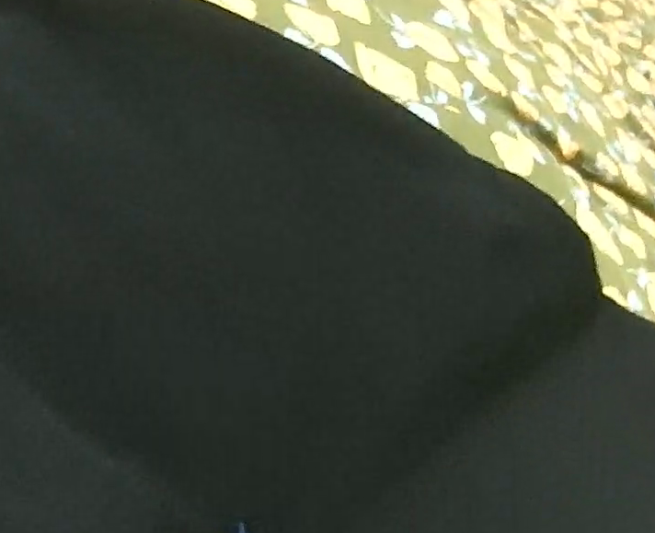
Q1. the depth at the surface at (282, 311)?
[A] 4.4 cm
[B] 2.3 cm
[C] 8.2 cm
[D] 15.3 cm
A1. D

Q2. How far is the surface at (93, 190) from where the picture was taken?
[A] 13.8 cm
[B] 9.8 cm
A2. A

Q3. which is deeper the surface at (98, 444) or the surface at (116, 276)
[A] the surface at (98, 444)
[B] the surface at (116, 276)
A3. B

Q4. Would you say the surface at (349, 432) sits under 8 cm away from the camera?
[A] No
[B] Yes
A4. A

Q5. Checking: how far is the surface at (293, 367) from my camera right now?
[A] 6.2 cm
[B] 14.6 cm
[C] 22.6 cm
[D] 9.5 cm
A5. B

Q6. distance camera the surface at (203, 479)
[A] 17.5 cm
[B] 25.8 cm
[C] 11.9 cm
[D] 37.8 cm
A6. C

